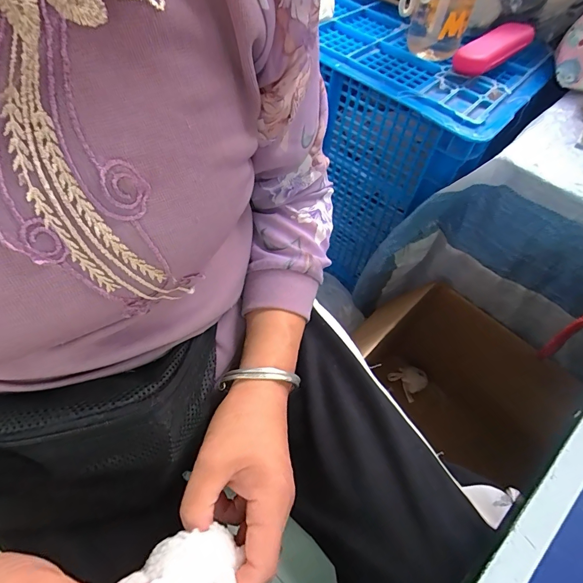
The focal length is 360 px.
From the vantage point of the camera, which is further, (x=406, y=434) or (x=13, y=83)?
(x=406, y=434)

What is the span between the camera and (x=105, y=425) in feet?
0.78

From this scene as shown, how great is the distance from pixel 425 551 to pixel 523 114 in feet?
1.78

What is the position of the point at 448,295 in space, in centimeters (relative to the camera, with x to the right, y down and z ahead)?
(26.6, 0.6, 61.6)

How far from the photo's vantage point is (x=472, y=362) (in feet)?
2.17

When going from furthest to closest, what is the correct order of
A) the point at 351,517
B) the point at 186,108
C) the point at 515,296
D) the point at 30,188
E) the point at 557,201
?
the point at 515,296 → the point at 557,201 → the point at 351,517 → the point at 186,108 → the point at 30,188

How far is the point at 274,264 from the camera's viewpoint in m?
0.33

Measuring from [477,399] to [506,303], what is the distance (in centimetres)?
23.3

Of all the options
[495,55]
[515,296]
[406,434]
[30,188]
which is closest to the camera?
[30,188]

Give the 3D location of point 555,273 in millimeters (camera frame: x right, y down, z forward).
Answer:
(344, -24, 477)

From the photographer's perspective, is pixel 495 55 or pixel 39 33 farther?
pixel 495 55

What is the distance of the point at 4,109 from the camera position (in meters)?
0.15

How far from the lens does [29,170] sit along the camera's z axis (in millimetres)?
165

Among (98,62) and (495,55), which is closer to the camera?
(98,62)

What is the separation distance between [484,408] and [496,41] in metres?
0.59

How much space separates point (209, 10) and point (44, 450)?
0.903 feet

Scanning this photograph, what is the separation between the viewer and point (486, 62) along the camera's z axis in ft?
1.57

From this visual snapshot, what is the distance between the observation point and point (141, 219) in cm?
19.7

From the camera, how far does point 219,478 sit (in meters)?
0.24

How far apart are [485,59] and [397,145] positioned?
0.14 meters

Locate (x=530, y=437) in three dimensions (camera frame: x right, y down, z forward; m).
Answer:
(0.405, 0.248, 0.619)

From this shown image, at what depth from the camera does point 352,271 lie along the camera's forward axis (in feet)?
2.72

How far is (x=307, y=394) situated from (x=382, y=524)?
115 millimetres
